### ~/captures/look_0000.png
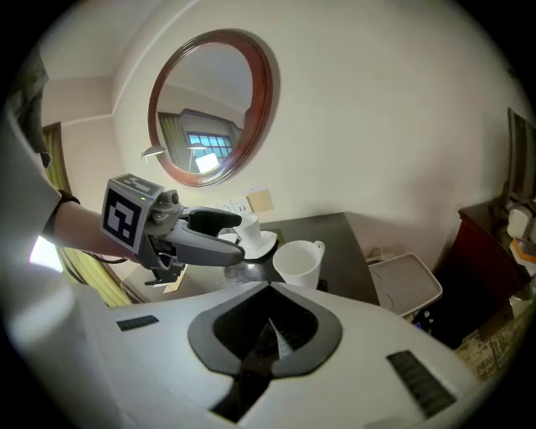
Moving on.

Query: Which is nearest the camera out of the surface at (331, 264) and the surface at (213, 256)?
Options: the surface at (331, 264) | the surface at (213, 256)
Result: the surface at (213, 256)
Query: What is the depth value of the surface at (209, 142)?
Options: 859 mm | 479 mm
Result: 479 mm
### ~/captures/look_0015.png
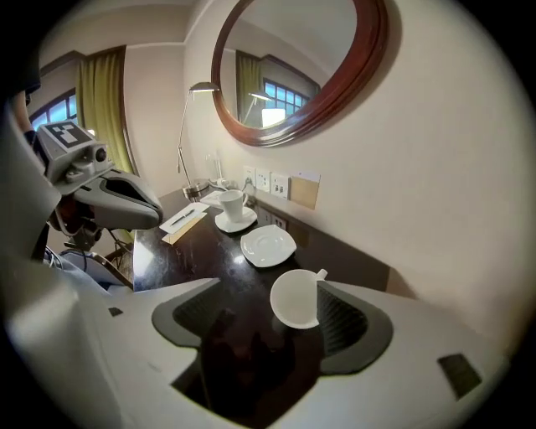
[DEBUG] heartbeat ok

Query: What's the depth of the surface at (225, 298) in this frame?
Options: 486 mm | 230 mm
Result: 230 mm
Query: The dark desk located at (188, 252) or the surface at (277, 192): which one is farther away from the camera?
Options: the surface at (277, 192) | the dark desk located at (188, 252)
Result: the surface at (277, 192)
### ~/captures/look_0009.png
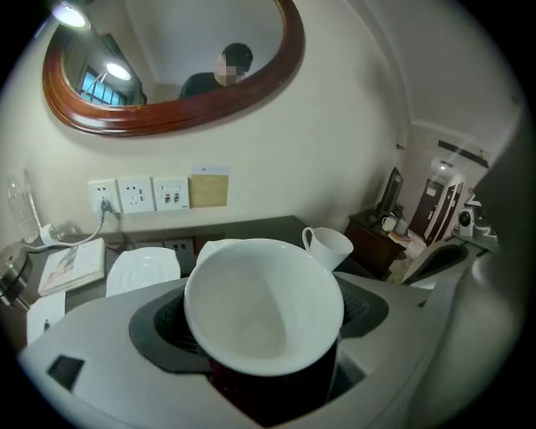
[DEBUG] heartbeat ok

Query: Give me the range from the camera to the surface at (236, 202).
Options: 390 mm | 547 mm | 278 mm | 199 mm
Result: 390 mm
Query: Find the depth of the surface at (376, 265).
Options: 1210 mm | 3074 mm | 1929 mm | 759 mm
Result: 759 mm
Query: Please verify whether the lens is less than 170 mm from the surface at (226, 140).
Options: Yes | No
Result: No
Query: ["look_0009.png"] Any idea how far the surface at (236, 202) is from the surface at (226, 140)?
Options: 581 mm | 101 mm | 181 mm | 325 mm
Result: 181 mm
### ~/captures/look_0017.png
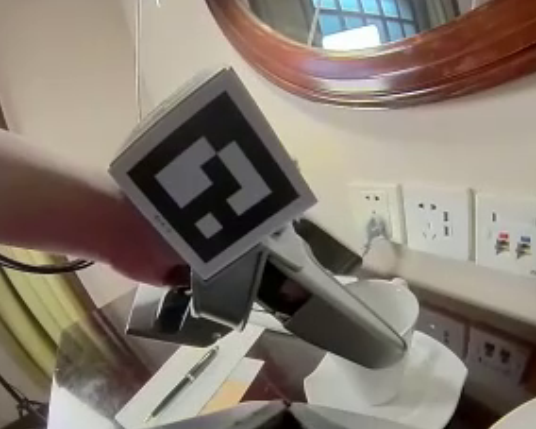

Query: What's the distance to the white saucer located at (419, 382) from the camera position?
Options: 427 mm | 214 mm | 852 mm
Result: 214 mm
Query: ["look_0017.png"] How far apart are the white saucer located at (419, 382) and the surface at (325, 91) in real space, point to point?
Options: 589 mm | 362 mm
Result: 362 mm
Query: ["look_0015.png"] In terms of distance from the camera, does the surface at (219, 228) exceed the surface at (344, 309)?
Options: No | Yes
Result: Yes
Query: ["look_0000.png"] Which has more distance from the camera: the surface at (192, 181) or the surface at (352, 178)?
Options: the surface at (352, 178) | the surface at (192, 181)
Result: the surface at (192, 181)
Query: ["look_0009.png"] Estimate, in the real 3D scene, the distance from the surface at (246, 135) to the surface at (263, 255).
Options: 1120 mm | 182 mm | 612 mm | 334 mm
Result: 334 mm
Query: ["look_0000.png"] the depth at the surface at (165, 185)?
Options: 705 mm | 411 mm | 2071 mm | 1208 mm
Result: 705 mm
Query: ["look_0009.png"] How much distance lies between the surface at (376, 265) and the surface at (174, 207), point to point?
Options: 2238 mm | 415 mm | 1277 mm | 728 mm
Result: 1277 mm
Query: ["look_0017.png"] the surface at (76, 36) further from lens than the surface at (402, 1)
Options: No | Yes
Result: Yes
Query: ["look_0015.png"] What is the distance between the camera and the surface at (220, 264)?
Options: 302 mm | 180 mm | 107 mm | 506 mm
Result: 302 mm
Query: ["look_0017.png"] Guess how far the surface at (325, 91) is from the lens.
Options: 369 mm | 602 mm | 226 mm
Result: 369 mm
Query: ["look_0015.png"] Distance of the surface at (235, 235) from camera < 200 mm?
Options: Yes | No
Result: No
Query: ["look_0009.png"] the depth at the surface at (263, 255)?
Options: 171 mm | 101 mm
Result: 101 mm
